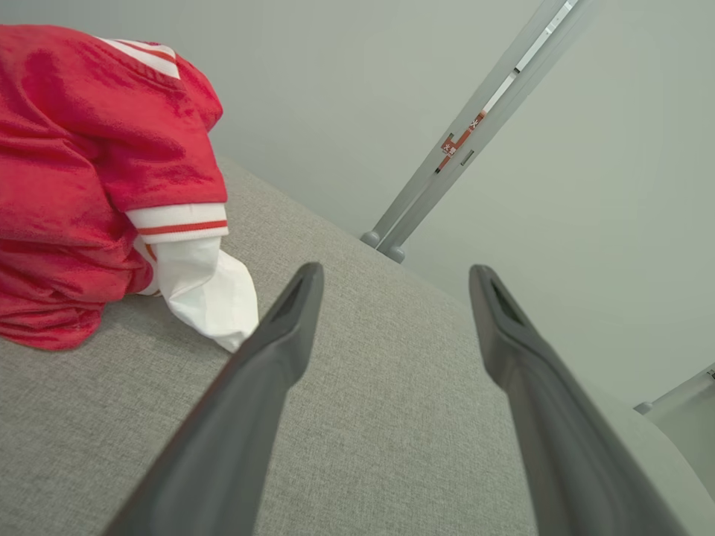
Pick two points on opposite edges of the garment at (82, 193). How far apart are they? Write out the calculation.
Actual span ≈ 15.3 cm
Endpoints: (82, 33), (82, 340)
Apparent span = 340 - 33 = 307 px
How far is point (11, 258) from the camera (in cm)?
15.5
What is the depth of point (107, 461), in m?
0.162
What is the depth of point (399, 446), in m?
0.255
